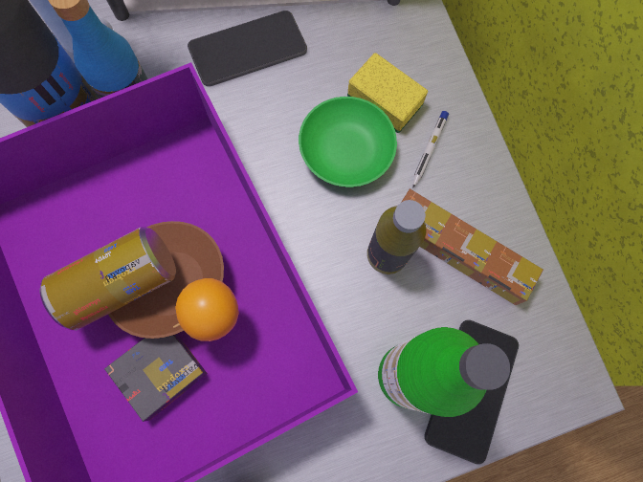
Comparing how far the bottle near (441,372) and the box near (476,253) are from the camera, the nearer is the bottle.
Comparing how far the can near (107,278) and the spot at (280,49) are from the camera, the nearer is the can near (107,278).
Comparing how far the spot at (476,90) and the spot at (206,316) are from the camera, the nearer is the spot at (206,316).
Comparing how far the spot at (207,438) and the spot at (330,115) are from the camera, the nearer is the spot at (207,438).
